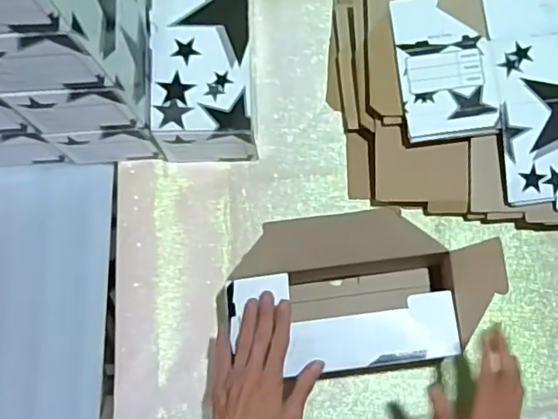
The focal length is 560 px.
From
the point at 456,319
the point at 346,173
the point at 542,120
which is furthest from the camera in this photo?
the point at 346,173

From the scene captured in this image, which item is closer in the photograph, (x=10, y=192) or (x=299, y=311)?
(x=299, y=311)

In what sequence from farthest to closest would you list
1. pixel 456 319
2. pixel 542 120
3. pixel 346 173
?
pixel 346 173 → pixel 542 120 → pixel 456 319

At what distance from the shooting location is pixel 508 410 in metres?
0.53

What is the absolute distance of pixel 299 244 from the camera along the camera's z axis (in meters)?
0.63

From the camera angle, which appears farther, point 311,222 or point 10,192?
point 10,192

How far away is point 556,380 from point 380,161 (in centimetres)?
37.3

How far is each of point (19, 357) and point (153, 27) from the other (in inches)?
17.86

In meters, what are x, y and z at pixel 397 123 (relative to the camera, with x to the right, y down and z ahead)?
(0.156, -0.108, 0.738)

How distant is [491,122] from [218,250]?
0.39m

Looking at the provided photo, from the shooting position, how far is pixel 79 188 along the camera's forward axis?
0.82 metres

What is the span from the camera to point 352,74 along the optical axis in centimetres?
79.7

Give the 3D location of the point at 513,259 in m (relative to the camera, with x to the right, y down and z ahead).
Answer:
(0.319, 0.067, 0.727)

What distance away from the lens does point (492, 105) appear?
27.80 inches

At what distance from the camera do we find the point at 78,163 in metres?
0.83

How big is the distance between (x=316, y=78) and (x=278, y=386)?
451mm

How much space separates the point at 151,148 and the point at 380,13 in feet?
1.14

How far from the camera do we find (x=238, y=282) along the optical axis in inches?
25.90

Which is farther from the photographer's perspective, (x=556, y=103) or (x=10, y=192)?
(x=10, y=192)

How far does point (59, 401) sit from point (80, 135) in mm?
335

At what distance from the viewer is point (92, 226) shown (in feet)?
2.63

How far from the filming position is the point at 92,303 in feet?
2.51

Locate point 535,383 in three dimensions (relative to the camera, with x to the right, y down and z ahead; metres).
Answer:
(0.338, 0.228, 0.679)
